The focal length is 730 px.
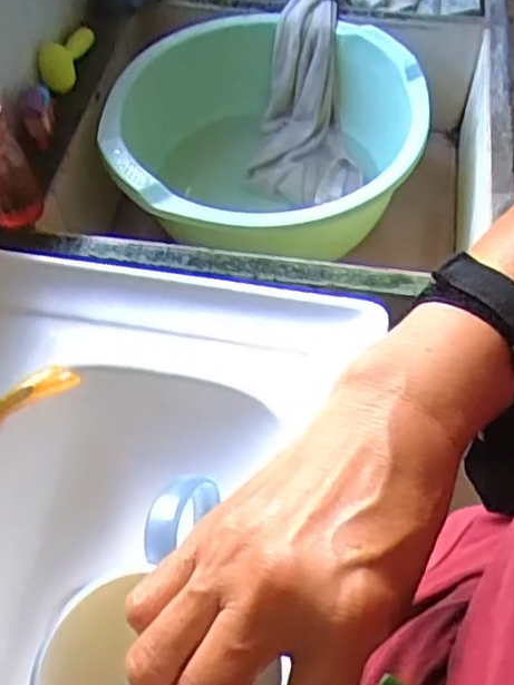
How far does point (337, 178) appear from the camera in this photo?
1009mm

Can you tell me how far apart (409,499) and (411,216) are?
92.7 cm

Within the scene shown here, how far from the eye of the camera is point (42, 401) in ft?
2.162

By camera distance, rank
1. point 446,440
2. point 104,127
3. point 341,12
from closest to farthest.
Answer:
1. point 446,440
2. point 104,127
3. point 341,12

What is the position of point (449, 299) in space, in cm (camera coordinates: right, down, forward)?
(8.2, -1.9, 30.8)

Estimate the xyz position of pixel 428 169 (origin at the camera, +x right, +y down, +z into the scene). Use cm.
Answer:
(25.3, -25.4, 105.7)

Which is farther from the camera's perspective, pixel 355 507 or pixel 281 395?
pixel 281 395

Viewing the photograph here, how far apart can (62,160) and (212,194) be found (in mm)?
245

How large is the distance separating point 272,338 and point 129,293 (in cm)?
14.1

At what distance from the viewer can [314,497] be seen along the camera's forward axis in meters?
0.255

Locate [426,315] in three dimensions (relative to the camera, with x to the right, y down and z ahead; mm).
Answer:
(72, -11, 307)

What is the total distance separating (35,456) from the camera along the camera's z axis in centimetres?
66.0

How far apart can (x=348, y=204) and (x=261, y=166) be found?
301mm

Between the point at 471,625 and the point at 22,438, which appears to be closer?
the point at 471,625

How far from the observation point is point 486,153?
84.7cm

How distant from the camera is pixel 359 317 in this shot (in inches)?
26.58

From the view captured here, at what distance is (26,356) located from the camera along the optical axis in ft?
2.286

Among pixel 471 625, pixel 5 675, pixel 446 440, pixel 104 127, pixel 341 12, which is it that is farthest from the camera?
pixel 341 12

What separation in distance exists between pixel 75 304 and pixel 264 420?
0.211 m

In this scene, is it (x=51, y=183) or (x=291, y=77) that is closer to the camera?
(x=51, y=183)

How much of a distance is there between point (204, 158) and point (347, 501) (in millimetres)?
860

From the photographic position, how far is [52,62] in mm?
862

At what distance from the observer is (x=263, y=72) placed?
0.985m
